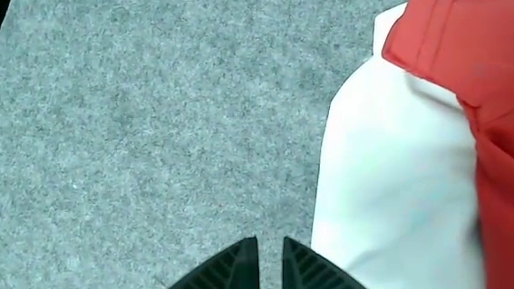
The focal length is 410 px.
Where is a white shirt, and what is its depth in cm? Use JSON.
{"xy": [402, 234], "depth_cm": 15.8}
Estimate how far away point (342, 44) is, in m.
0.214
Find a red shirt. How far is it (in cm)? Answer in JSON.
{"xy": [501, 70], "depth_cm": 14.3}
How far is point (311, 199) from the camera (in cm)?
21.8
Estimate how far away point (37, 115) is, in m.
0.248
